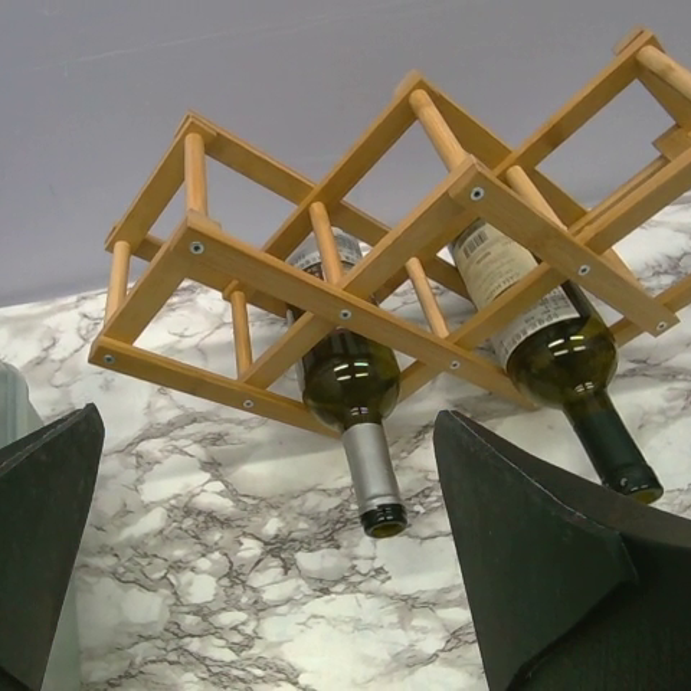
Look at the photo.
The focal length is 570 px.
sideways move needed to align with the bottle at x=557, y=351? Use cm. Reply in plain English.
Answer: Compared with the fingertips, the bottle at x=557, y=351 sits off to the side by 18.5 centimetres right.
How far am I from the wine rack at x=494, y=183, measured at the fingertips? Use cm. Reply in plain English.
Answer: The straight-line distance between the gripper tips and the wine rack at x=494, y=183 is 21.2 centimetres.
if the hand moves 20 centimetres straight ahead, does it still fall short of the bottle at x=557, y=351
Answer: no
